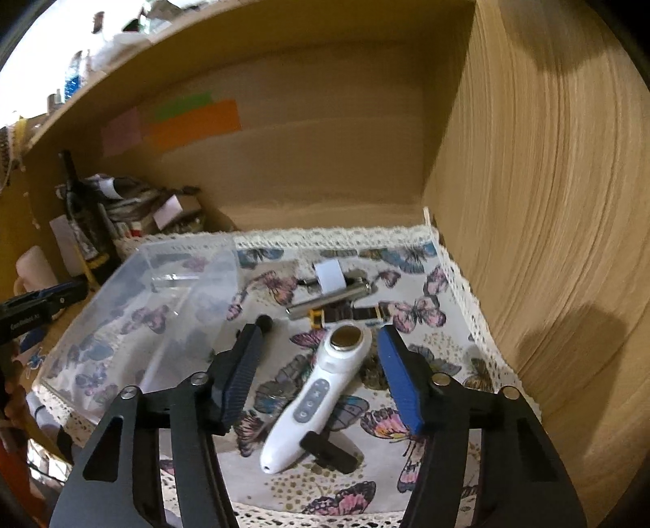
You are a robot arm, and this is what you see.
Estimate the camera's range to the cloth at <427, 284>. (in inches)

11.8 in

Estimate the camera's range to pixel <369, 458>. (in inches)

5.6 in

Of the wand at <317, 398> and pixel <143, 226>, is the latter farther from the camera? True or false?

true

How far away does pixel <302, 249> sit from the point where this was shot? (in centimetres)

38.6 cm

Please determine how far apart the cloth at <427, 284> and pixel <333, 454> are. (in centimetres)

23.1 cm

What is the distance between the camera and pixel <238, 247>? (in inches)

15.9 in

